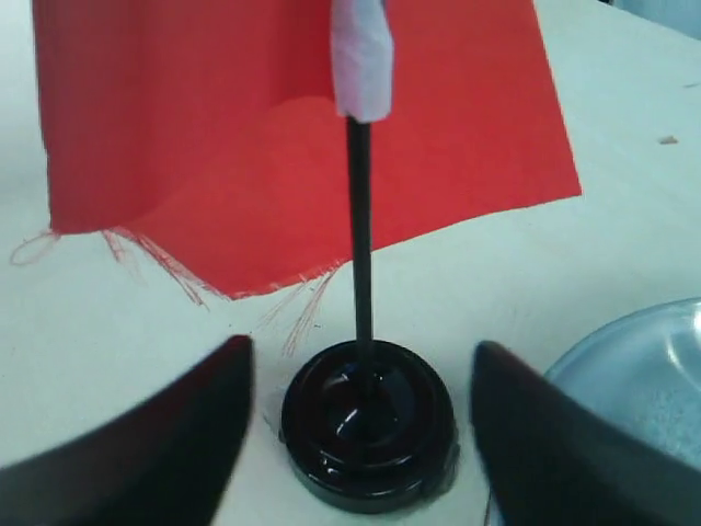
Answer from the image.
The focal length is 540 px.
What is the depth value of pixel (444, 350)? Tell me briefly. Answer: That's 23.5 cm.
Checking: how far is pixel (532, 271) from my camera right now? Tell me briefly. Answer: The camera is 26.8 cm from pixel (532, 271).
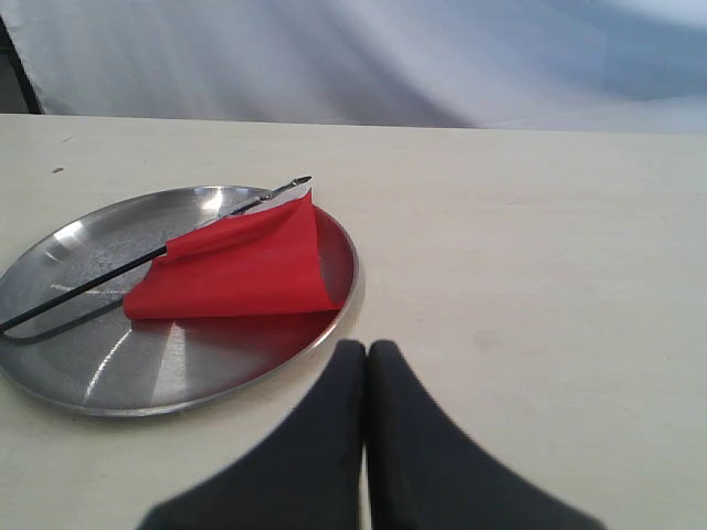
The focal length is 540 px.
What is the depth value of the tray at (66, 374)? Tell me briefly. Answer: That's 33.9 cm.
Checking: how far is pixel (431, 46) from my camera right now? Tell me briefly. Answer: The camera is 98.4 cm from pixel (431, 46).
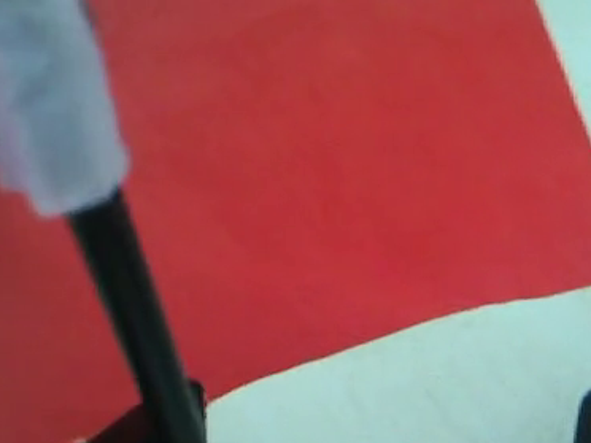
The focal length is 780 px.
What is the depth value of pixel (220, 427)? Tell me briefly. Answer: That's 10.0 cm.
Checking: how far is pixel (583, 439) from my camera right now? Tell me briefly. Answer: The camera is 10.0 cm from pixel (583, 439).
